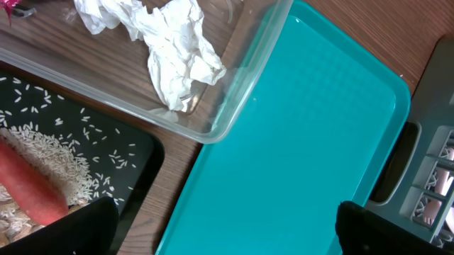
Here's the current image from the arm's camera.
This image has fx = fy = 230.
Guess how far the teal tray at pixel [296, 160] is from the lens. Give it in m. 0.345 meters
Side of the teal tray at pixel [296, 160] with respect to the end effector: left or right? Right
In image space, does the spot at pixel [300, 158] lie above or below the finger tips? Above
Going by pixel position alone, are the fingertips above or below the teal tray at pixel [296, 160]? Below
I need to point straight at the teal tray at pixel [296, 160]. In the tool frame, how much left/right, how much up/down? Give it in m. 0.104 meters right / 0.123 meters down
